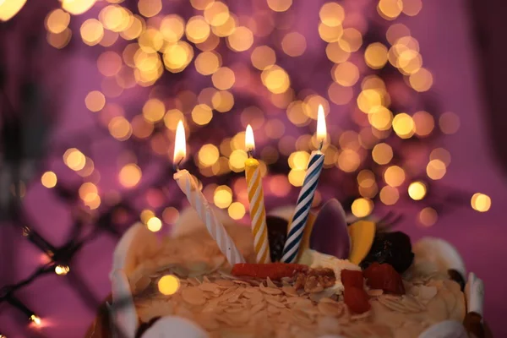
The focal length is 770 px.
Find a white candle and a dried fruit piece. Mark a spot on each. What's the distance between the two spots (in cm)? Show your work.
White candle: pixel (202, 202), depth ~ 33.6 cm
Dried fruit piece: pixel (267, 269), depth ~ 33.9 cm
Gap across the image ~ 4.1 cm
Depth gap = 33.9 - 33.6 = 0.3 cm
Distance = sqrt(gap across the image**2 + depth gap**2) = sqrt(4.1**2 + 0.3**2) = 4.1 cm
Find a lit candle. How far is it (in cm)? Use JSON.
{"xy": [305, 196], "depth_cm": 34.9}
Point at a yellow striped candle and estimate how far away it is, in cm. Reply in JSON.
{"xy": [257, 202], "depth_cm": 35.0}
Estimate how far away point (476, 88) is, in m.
0.459
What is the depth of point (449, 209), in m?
0.461
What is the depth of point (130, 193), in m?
0.454
